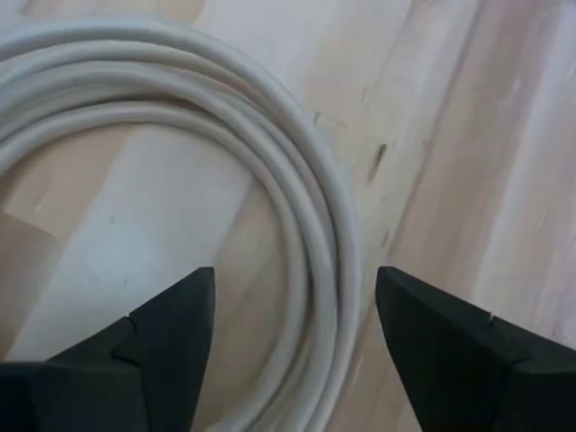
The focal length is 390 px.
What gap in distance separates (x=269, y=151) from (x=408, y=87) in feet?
0.202

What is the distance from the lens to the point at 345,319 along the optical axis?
130mm

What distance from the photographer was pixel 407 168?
145 mm

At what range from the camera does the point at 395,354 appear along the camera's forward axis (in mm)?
96

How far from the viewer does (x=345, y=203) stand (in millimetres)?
135

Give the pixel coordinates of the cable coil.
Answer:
[273, 180]

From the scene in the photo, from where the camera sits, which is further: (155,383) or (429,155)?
(429,155)

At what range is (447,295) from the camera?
88mm

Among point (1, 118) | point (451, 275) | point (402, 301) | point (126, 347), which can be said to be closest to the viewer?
point (126, 347)

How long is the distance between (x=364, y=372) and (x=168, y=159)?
96mm

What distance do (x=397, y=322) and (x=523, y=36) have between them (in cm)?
14.0

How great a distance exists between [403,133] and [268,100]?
0.172 ft

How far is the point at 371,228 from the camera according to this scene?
5.45 inches

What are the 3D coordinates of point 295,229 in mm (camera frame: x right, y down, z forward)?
(2, 5, 132)

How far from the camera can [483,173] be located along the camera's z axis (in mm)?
150

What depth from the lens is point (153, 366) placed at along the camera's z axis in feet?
0.199

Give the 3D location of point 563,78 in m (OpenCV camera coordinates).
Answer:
(0.112, -0.056, 0.165)

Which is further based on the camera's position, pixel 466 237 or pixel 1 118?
pixel 466 237
